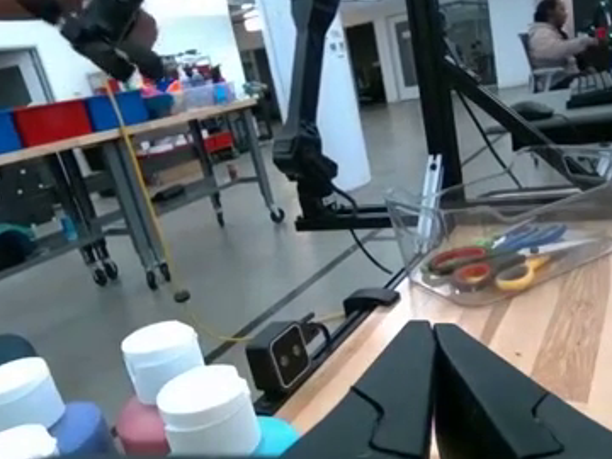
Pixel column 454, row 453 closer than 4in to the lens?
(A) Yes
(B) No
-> A
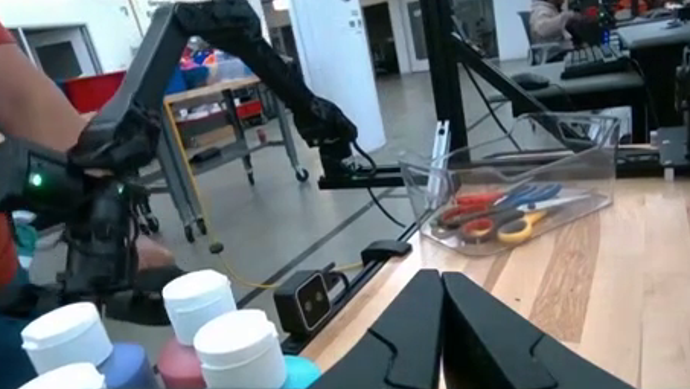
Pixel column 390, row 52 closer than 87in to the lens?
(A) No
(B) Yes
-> A
